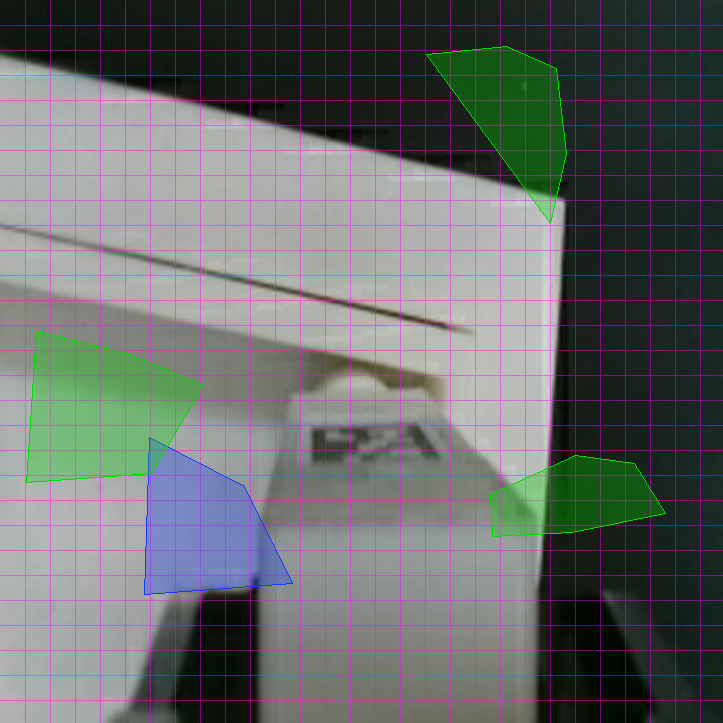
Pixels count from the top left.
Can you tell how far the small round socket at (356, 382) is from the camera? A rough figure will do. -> 120 millimeters
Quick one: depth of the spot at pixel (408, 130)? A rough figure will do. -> 145 millimeters
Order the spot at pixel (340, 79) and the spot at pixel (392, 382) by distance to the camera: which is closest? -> the spot at pixel (392, 382)
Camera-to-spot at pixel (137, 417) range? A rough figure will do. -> 139 millimeters
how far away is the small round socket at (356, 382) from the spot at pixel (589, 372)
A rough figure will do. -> 75 millimeters
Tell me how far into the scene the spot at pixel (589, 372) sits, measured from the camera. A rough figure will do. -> 152 millimeters
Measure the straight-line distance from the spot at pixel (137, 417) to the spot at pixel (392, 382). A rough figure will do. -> 71 millimeters
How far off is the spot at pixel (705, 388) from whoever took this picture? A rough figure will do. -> 155 millimeters
